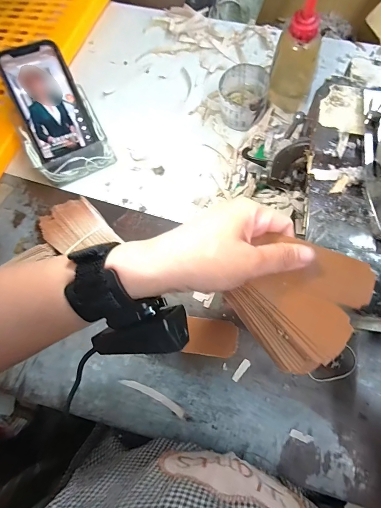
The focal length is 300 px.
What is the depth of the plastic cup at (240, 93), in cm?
42.7
